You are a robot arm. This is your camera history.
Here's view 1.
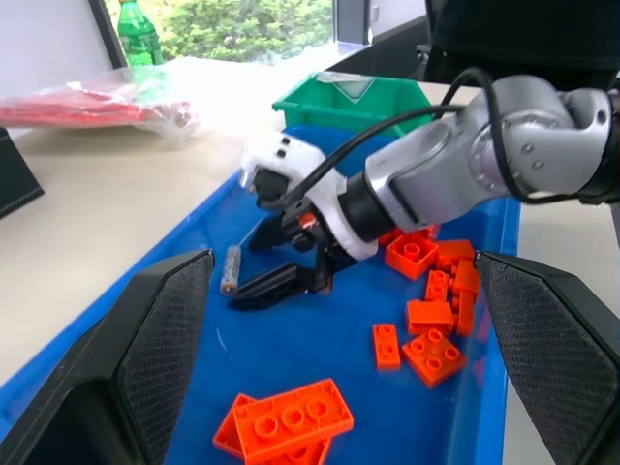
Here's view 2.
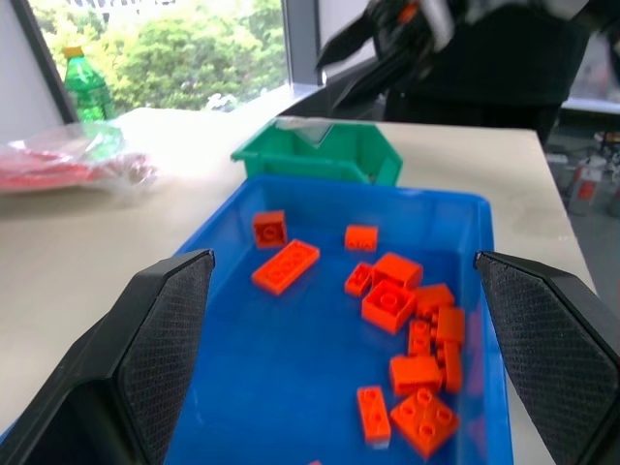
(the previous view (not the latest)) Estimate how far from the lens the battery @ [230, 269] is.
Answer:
294 mm
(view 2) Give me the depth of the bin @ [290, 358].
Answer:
269 mm
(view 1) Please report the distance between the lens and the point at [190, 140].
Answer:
522 mm
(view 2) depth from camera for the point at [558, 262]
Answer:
341 mm
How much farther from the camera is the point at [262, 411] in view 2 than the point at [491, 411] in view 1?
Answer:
83 mm
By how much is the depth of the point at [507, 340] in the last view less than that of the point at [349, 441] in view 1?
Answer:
127 mm
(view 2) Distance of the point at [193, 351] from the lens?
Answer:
83 mm
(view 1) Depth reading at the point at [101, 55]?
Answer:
783 mm
